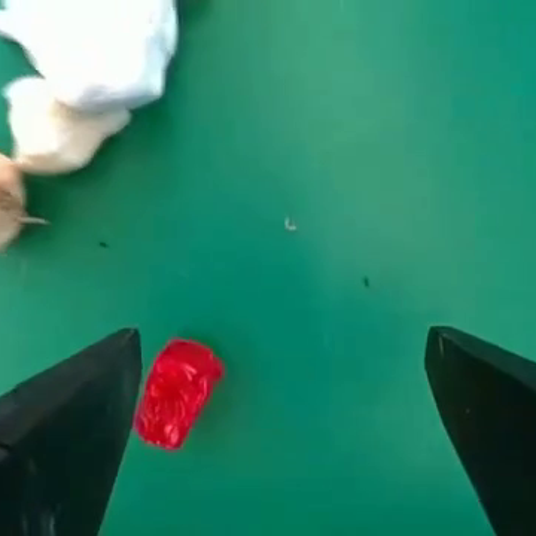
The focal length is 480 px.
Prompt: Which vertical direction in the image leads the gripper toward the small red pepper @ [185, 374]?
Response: down

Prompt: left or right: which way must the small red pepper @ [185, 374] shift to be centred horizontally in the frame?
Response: right

